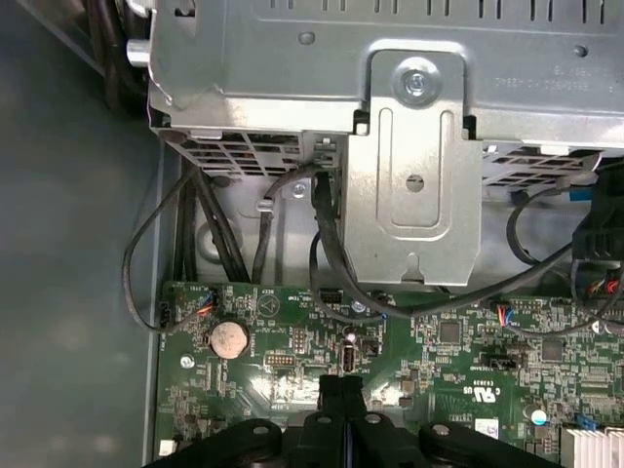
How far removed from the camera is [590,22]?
140 mm

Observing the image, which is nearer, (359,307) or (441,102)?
(441,102)

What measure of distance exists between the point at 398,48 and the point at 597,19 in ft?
0.242

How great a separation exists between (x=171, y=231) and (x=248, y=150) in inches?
3.35

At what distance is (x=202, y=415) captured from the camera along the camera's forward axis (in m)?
0.214

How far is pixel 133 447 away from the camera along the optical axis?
7.66 inches

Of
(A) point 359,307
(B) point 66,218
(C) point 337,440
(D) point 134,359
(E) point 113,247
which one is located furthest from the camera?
(A) point 359,307

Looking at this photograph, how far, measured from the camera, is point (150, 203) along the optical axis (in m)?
0.201

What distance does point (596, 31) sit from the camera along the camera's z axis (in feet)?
0.459

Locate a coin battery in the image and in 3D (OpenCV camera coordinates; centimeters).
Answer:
[228, 339], at (-4.4, 5.5, 21.0)

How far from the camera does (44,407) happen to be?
0.415 ft

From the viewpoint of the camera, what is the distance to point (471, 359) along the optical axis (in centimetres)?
21.5

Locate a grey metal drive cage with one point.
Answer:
(409,166)

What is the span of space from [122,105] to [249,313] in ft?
0.397

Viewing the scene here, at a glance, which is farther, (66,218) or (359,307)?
(359,307)

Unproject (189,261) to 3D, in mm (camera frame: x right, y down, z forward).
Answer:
(-71, 14, 230)

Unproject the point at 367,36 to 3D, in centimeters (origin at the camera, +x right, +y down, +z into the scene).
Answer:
(2.1, -7.3, 13.9)

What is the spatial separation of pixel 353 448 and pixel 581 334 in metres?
0.177

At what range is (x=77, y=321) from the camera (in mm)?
143
